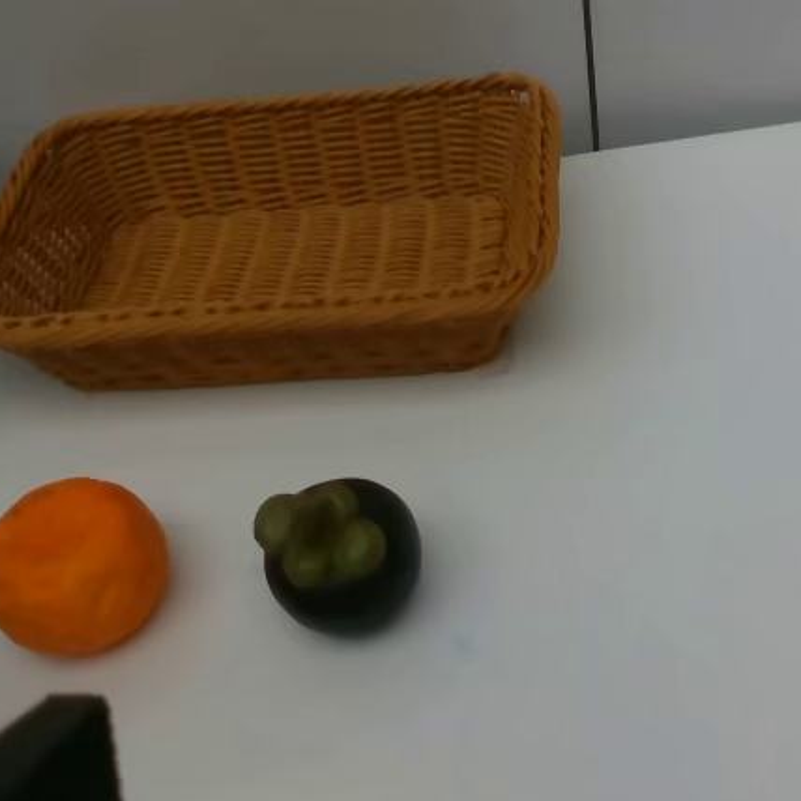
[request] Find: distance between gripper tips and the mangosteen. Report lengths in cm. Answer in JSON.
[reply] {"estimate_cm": 30.6}
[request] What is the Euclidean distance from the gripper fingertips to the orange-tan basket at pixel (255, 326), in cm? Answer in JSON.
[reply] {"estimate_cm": 40.3}
